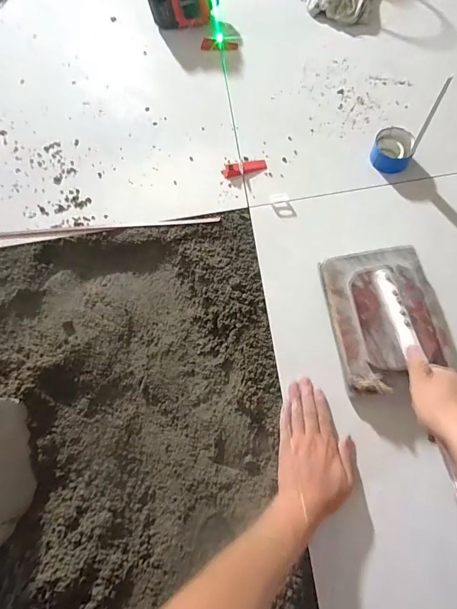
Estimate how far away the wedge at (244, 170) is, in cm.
69.0
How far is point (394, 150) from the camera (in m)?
0.66
